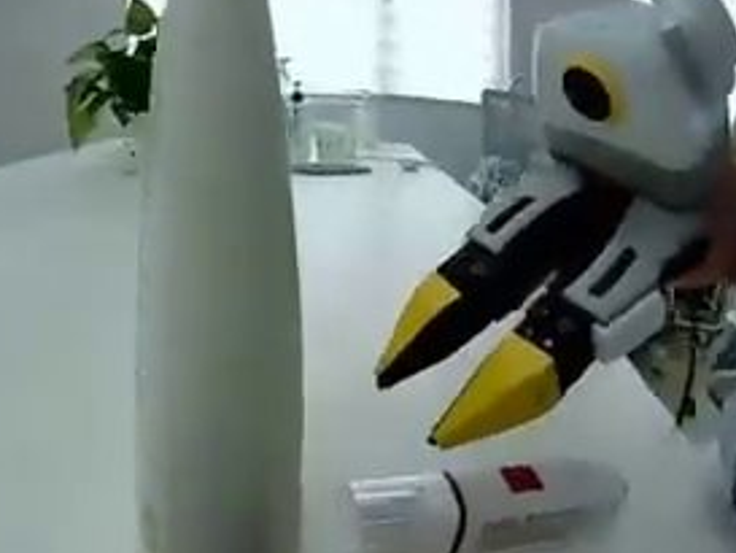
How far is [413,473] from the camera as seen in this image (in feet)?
0.82

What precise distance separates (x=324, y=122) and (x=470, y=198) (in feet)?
1.86

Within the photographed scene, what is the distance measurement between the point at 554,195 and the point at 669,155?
0.06 meters

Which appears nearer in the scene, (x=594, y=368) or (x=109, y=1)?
(x=594, y=368)

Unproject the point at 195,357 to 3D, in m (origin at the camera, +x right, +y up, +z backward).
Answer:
(-0.022, -0.011, -0.071)

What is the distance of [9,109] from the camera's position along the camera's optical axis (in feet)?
7.58

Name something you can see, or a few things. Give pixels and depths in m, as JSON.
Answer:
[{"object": "tall white tube", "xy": [219, 257], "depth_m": 0.070}, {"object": "small white bottle", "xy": [489, 508], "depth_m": 0.194}, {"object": "potted plant", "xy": [111, 74], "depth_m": 1.075}]

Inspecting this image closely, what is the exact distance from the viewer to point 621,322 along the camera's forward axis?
0.607ft

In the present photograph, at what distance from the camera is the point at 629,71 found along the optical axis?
180 millimetres

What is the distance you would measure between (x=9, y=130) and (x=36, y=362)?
2.66 m

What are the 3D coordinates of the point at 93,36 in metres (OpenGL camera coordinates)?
(-1.195, 1.170, -2.273)

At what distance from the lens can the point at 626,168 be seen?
20.7 centimetres

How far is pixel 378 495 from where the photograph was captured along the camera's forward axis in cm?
19.6

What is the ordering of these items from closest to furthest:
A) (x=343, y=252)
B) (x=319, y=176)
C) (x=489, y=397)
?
(x=489, y=397) < (x=343, y=252) < (x=319, y=176)

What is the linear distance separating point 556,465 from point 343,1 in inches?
99.97

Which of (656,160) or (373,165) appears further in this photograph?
(373,165)

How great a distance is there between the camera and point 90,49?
1135 mm

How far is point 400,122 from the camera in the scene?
8.599 ft
